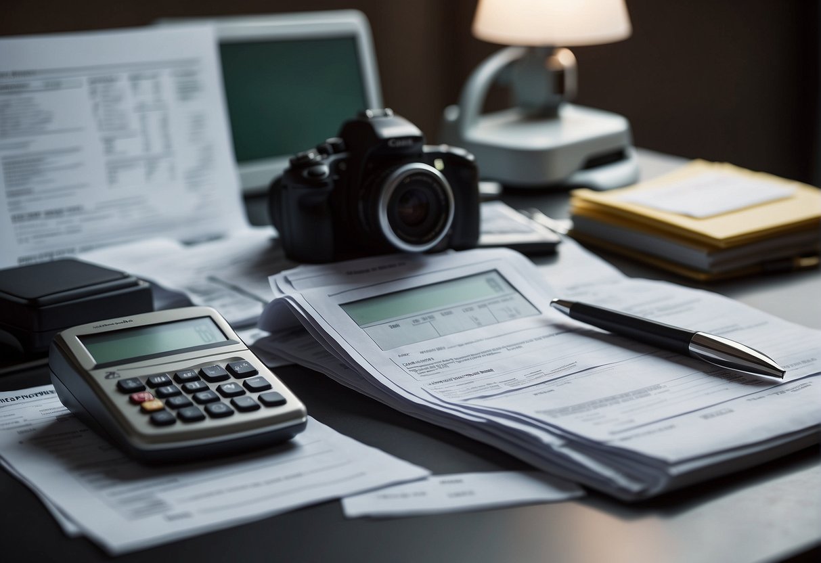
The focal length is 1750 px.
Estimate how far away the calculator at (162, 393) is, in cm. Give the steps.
Opposite edges: (52, 341), (306, 424)
True span across the line of sight ≈ 14.6 cm
Span in pixels = sqrt((306 - 52)^2 + (424 - 341)^2) = 267 px
Distance from the camera = focal length * true span / span in pixels = 1750 * 14.6 / 267 = 95.7 cm
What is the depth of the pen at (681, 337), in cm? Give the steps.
Opposite edges: (549, 303), (785, 371)
True span across the line of sight ≈ 14.3 cm
Span in pixels = sqrt((785 - 549)^2 + (371 - 303)^2) = 246 px
Distance from the camera = focal length * true span / span in pixels = 1750 * 14.3 / 246 = 101.7 cm
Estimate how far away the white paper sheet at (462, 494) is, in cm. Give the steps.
Opposite edges: (342, 504), (576, 484)
True span across the line of sight ≈ 12.3 cm
Span in pixels = sqrt((576 - 342)^2 + (504 - 484)^2) = 235 px
Distance from the camera = focal length * true span / span in pixels = 1750 * 12.3 / 235 = 91.6 cm
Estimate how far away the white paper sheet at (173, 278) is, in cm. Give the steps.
Opposite edges: (78, 257), (275, 237)
True span across the line of sight ≈ 13.7 cm
Span in pixels = sqrt((275 - 78)^2 + (257 - 237)^2) = 198 px
Distance from the camera = focal length * true span / span in pixels = 1750 * 13.7 / 198 = 121.1 cm
